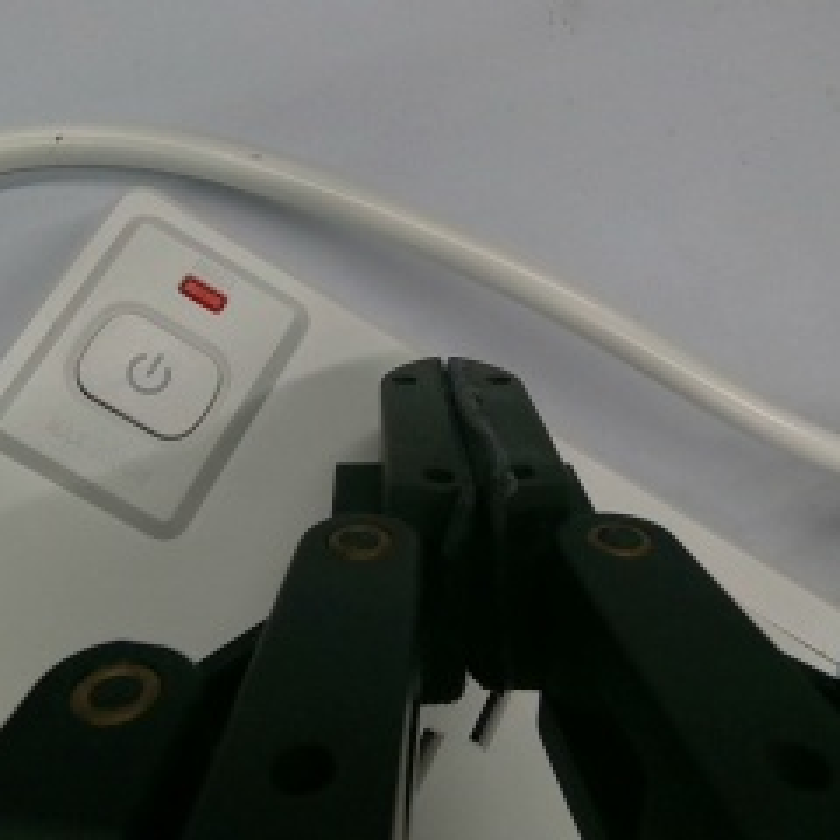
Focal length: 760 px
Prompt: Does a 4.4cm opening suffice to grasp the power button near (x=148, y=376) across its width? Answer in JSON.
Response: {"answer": true}

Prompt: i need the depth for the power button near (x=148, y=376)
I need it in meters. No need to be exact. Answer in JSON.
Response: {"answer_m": 0.10}

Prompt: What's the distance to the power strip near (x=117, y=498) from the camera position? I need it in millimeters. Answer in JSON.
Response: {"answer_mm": 99}

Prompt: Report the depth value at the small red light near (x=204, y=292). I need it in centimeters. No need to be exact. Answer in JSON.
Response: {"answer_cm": 11}

